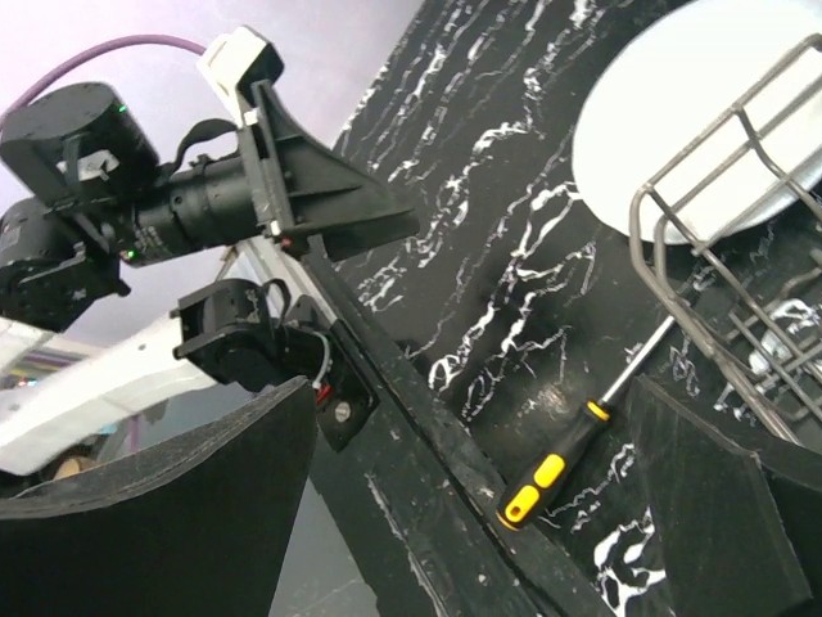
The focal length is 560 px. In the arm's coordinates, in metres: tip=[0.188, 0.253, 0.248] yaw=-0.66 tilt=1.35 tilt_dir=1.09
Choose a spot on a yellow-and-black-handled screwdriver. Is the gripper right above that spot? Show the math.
Yellow-and-black-handled screwdriver: at (531, 494)
Where the gripper would land: (723, 475)
Offset right in the picture: about -0.115 m
Offset up in the picture: about -0.005 m
Picture right, in the arm's axes = (cos(yaw), sin(yaw)) = (cos(-0.66), sin(-0.66)) = (0.790, -0.613)
Picture up, in the arm's axes = (-sin(yaw), cos(yaw)) = (0.613, 0.790)
Move = offset right * picture right + offset up * picture up = -0.115 * (0.790, -0.613) + (-0.005) * (0.613, 0.790) = (-0.094, 0.067) m
Target = tip + move = (0.188, 0.253) + (-0.094, 0.067) = (0.094, 0.320) m
Distance to move = sqrt((-0.094)^2 + 0.067^2) = 0.115 m
Lined up (within 0.02 m)? 0.115 >= 0.02, so no
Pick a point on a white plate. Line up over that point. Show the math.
White plate: at (705, 52)
Where the gripper would land: (723, 475)
Offset right in the picture: about 0.046 m (measured parallel to the ground, though from here the point appears left of the landing spot)
Offset up in the picture: about 0.276 m
Picture right, in the arm's axes = (cos(yaw), sin(yaw)) = (cos(-0.66), sin(-0.66)) = (0.790, -0.613)
Picture up, in the arm's axes = (-sin(yaw), cos(yaw)) = (0.613, 0.790)
Move = offset right * picture right + offset up * picture up = 0.046 * (0.790, -0.613) + 0.276 * (0.613, 0.790) = (0.206, 0.190) m
Target = tip + move = (0.188, 0.253) + (0.206, 0.190) = (0.394, 0.443) m
Distance to move = sqrt(0.206^2 + 0.190^2) = 0.280 m
Lined up before the move (within 0.02 m)? 0.280 >= 0.02, so no
